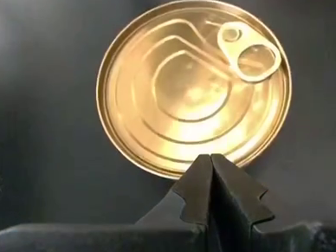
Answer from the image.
Depth of the gold-lidded can at [194, 85] from the viewer (meters)?
The camera depth at the gold-lidded can at [194, 85] is 0.110 m.
please estimate depth for the spot at [326, 18]
(Unit: meters)
The image puts the spot at [326, 18] at a depth of 0.148 m.
The spot at [70, 162] or the spot at [113, 3], which one's closer?
From the camera's viewpoint, the closer of the spot at [113, 3] and the spot at [70, 162] is the spot at [70, 162].
Tell me the distance from the camera to the spot at [245, 112]. (Unit: meters)
The camera depth at the spot at [245, 112] is 0.106 m.
Find the distance between the spot at [264, 164] and the camera. (Unit: meters)
Seen from the camera, the spot at [264, 164] lies at a depth of 0.133 m.
Depth reading at the spot at [261, 160] (meters)?
The z-distance from the camera to the spot at [261, 160] is 0.134 m.
